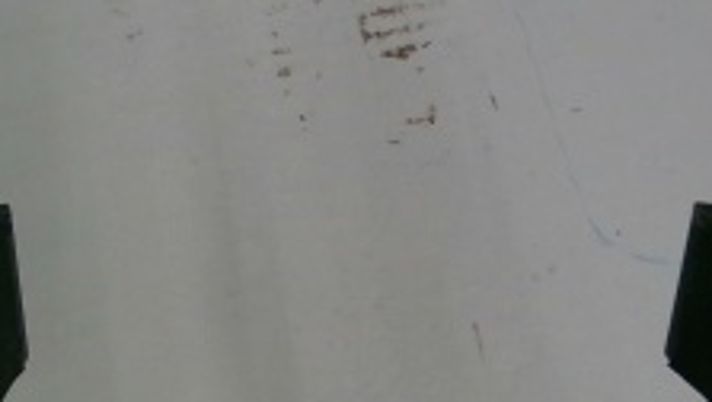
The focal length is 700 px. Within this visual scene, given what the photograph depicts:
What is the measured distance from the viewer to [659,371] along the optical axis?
30.3 centimetres

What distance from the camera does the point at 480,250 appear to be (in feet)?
0.99

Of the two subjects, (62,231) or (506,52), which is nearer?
(62,231)

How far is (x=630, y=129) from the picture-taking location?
33.2cm

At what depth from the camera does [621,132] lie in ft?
1.08

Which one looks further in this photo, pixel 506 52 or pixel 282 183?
pixel 506 52

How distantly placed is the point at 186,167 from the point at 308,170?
0.169 feet

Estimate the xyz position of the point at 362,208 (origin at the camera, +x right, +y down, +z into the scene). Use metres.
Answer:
(0.002, 0.003, 0.296)

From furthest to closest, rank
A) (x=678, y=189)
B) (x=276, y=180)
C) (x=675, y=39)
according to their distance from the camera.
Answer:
(x=675, y=39) > (x=678, y=189) > (x=276, y=180)

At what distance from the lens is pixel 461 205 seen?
30.5 cm

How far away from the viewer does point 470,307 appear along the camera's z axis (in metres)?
0.29

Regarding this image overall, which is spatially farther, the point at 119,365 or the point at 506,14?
the point at 506,14

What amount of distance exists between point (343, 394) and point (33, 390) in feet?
0.39

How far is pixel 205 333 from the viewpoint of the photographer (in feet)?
0.89

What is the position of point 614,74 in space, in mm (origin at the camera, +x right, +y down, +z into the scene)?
(120, -59, 338)

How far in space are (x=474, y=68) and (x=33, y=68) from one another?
196 millimetres

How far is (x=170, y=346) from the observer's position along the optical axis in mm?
266

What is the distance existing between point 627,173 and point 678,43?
0.08 metres

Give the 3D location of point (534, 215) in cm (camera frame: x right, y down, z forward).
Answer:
(7.6, 0.6, 31.1)

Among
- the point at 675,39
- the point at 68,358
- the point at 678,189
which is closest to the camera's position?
the point at 68,358

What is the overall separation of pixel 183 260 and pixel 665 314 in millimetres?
205

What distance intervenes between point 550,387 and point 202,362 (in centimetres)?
14.1

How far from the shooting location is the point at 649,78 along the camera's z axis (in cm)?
34.2
